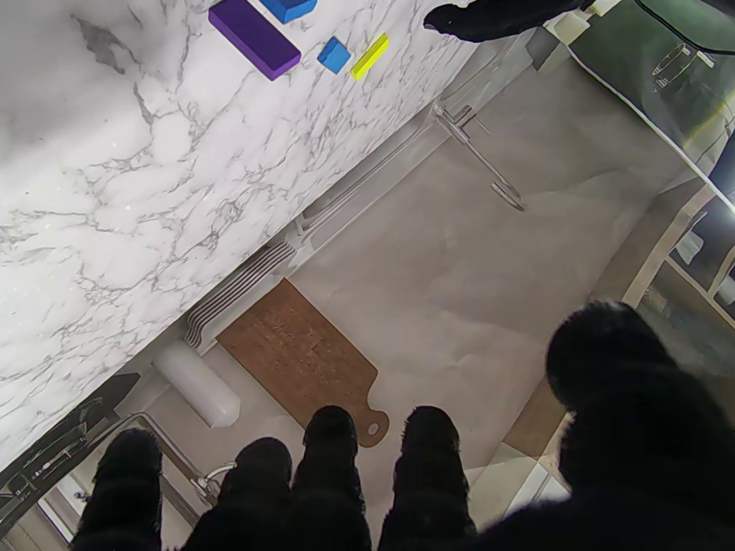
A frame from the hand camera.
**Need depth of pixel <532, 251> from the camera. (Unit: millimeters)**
Somewhere near 946 mm.

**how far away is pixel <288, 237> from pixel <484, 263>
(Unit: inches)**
It comes to 16.0 in.

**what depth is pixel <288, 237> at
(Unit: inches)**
Looks like 30.2 in.

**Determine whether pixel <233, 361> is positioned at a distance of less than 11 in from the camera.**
Nope.

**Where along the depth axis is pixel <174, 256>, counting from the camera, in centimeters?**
Looks like 40.0 cm.

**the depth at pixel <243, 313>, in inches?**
I'd estimate 27.4 in.

